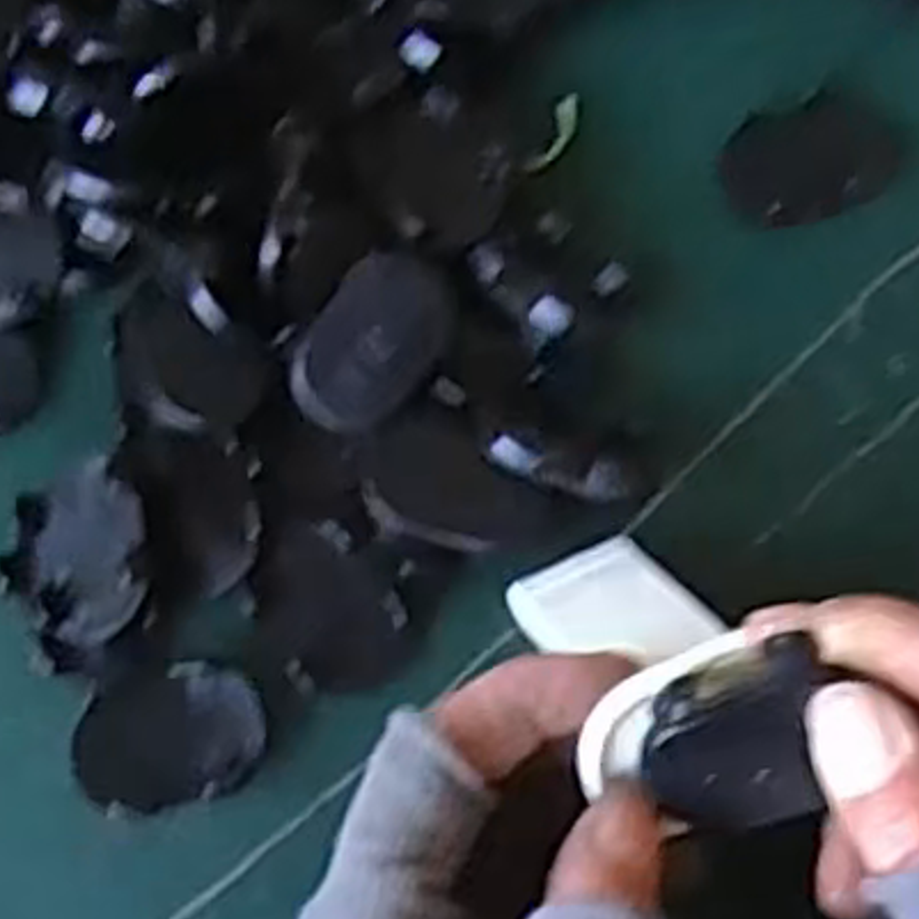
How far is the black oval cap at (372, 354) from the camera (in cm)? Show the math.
Edges: (432, 265), (316, 424)
Real size ~ 4.6 cm
Size in the image = sqrt((432 - 316)**2 + (424 - 265)**2) = 197 px
Focal length ~ 1500 px
Distance = focal length * real size / size in the image = 1500 * 4.6 / 197 = 35.0 cm
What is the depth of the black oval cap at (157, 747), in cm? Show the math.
Edges: (71, 738), (267, 738)
Real size ~ 4.4 cm
Size in the image = 267 - 71 = 196 px
Distance = focal length * real size / size in the image = 1500 * 4.4 / 196 = 33.7 cm
